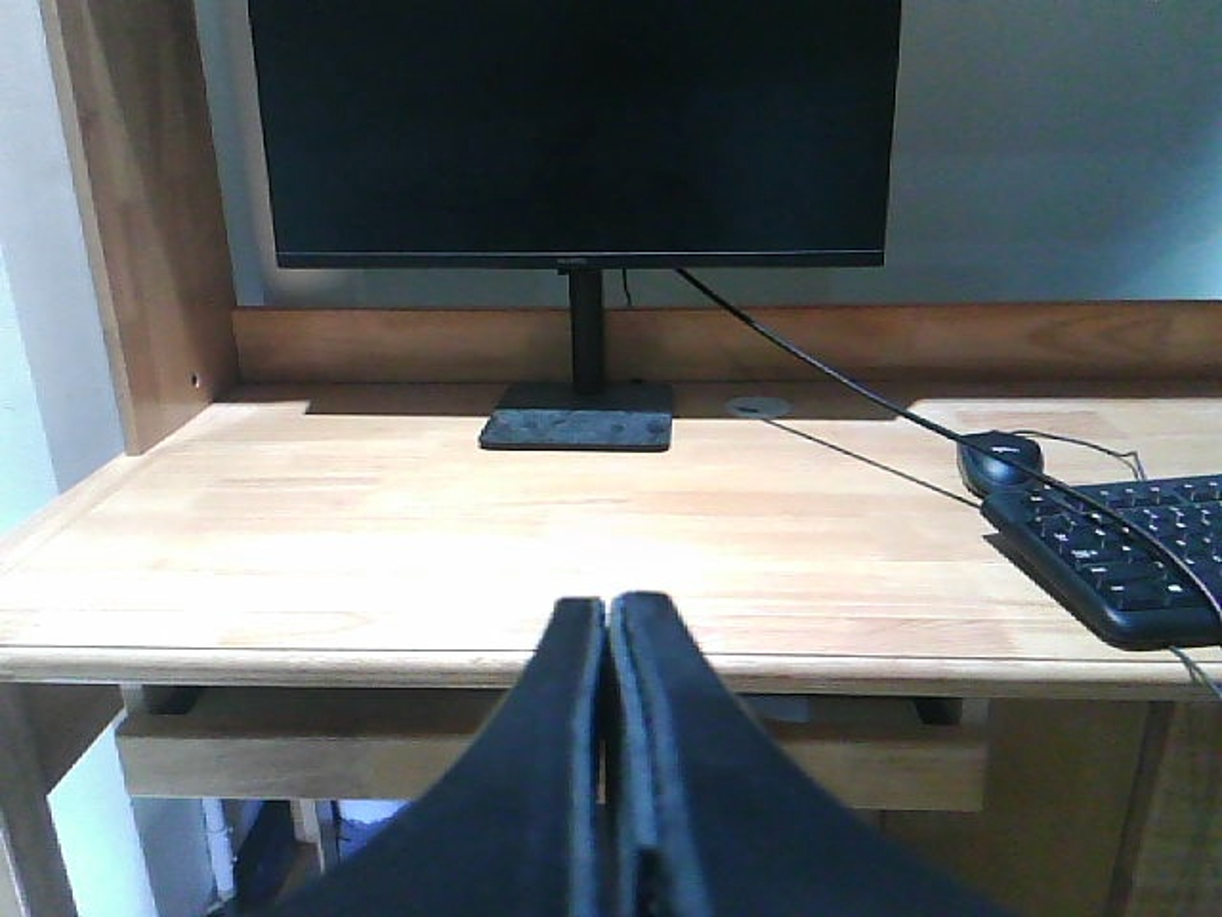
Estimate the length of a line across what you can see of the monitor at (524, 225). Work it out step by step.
Real size ≈ 53.8 cm
Endpoints: (273, 225), (884, 225)
Size in pixels = 884 − 273 = 611 px
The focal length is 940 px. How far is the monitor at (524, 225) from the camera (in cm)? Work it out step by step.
Depth = focal length × real size ÷ size in pixels = 940 × 53.8 ÷ 611 = 82.8 cm
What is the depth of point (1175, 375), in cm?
102.8
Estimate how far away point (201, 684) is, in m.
0.557
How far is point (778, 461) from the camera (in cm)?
81.8
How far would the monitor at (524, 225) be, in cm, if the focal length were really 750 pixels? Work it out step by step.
Depth = focal length × real size ÷ size in pixels = 750 × 53.8 ÷ 611 = 66.0 cm
